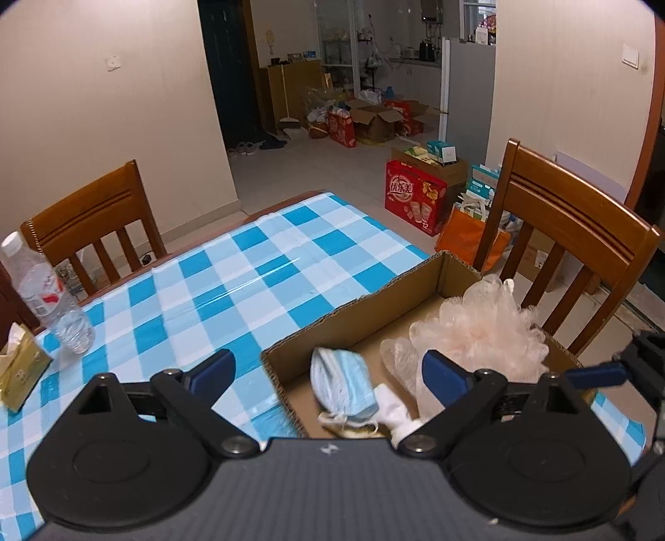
1. Compare the depth of the cardboard box near (358, 308) and the light blue face mask near (343, 387). Which is farther?
The cardboard box.
2. Distance of the cardboard box near (358, 308) relative to the spot at (548, 247)?
1450 millimetres.
3. Could you figure out which of the spot at (548, 247) and the spot at (319, 109) is farther away?
The spot at (319, 109).
4. Please report how much more distance separates the camera from the spot at (333, 297) than from the spot at (325, 340).
115 millimetres.
5. camera to the spot at (555, 177) distance pls
484 millimetres.
6. quick q: the spot at (125, 139) farther from cam than the spot at (414, 142)? Yes or no?
No.
